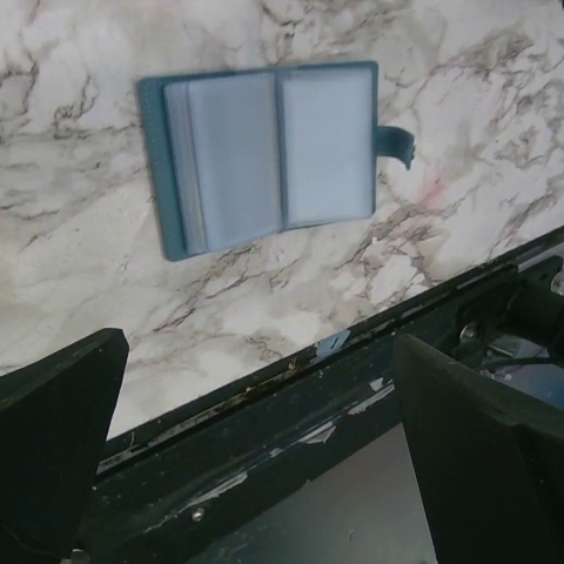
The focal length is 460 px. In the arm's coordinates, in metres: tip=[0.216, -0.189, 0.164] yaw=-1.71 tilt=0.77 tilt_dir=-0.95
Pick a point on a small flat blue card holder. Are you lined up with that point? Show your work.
Small flat blue card holder: at (268, 153)
Where the gripper would land if lowered vertically: (114, 243)
Offset right in the picture ≈ 0.094 m
Offset up in the picture ≈ 0.045 m
Picture right, in the arm's axes = (cos(yaw), sin(yaw)) = (cos(-1.71), sin(-1.71)) = (-0.139, -0.990)
Picture up, in the arm's axes = (-sin(yaw), cos(yaw)) = (0.990, -0.139)
Move = offset right × picture right + offset up × picture up = 0.094 × (-0.139, -0.990) + 0.045 × (0.990, -0.139) = (0.031, -0.099) m
New position = tip + move = (0.216, -0.189) + (0.031, -0.099) = (0.247, -0.288) m
Length of the move = √(0.031² + (-0.099)²) = 0.104 m
Lined up (within 0.02 m)? 0.104 ≥ 0.02, so no
